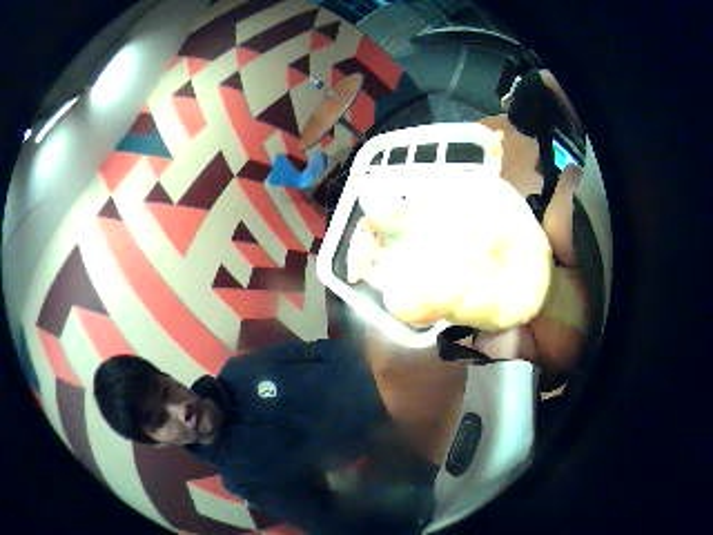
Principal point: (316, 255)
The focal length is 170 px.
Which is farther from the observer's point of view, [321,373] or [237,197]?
[237,197]

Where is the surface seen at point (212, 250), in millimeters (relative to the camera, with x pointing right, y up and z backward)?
(-868, 43, -1313)

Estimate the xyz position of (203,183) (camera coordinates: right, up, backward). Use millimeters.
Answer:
(-1128, 724, -1458)

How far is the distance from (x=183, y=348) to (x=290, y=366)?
2.772 ft

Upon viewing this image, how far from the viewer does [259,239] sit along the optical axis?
1.667 meters

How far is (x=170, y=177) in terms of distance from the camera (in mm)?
1233

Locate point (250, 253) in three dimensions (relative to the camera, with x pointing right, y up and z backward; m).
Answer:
(-0.610, 0.027, -1.546)

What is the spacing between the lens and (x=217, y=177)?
61.76 inches

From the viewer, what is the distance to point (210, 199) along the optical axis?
1.473 metres

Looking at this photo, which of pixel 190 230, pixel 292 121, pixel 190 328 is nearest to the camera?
pixel 190 328

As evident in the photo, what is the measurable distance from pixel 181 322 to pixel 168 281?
0.306 metres

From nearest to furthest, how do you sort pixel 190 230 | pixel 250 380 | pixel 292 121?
1. pixel 250 380
2. pixel 190 230
3. pixel 292 121

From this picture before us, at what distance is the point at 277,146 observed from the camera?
1.886 meters

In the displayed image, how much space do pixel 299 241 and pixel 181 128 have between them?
185.5cm

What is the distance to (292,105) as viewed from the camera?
1672 millimetres

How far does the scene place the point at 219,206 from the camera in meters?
1.515

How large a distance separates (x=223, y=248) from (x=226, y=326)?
26.40 inches

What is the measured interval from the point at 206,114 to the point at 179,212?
3.767 ft

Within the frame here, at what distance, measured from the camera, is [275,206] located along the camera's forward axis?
77.82 inches

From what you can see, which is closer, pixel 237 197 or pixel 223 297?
pixel 223 297

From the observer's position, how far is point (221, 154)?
157.3 cm

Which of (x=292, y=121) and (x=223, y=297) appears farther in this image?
(x=292, y=121)

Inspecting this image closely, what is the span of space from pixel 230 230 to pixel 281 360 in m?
1.353
